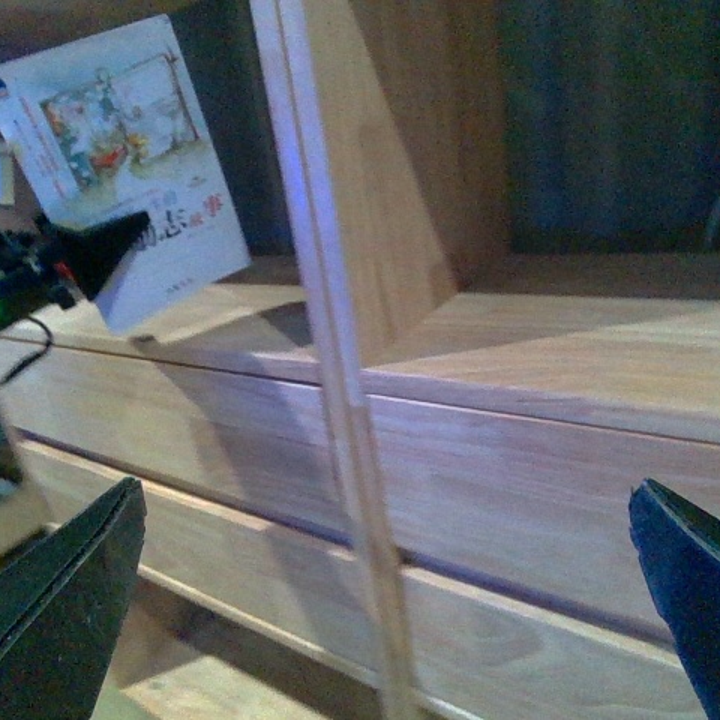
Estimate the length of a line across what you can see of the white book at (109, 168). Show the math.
Physical size ≈ 13.7 cm
Edges: (41, 205), (204, 118)
Size in pixels = √((204 − 41)² + (205 − 118)²) = 185 px
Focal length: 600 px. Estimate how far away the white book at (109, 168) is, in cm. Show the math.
Distance from the camera = focal length × physical size ÷ size in pixels = 600 × 13.7 ÷ 185 = 44.4 cm
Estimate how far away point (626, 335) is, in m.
0.407
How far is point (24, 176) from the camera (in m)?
0.416
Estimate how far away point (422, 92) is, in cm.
45.1
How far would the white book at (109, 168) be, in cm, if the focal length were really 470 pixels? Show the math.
Distance from the camera = focal length × physical size ÷ size in pixels = 470 × 13.7 ÷ 185 = 34.8 cm
